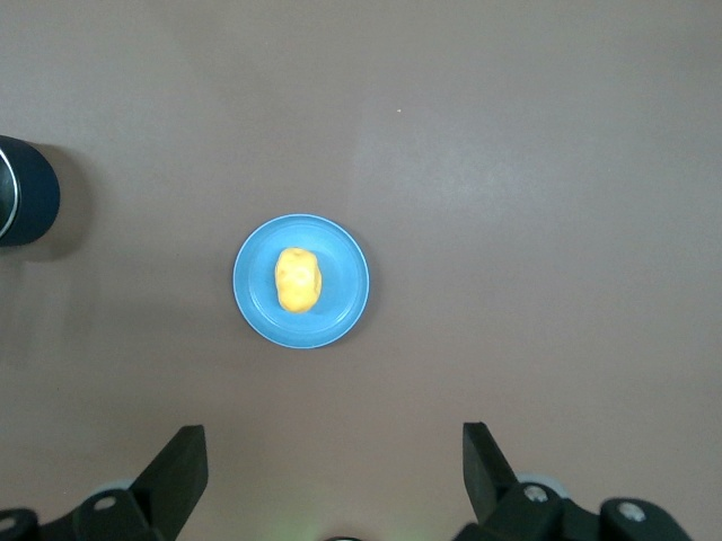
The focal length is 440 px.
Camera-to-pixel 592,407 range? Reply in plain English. Around 67.7 cm.
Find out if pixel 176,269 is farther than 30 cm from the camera Yes
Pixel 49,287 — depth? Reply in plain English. Looks like 67.0 cm.
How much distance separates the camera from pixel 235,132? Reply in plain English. That's 63.1 cm.
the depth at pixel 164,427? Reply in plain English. The depth is 69.9 cm.
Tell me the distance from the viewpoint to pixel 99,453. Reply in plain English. Close to 70.8 cm.
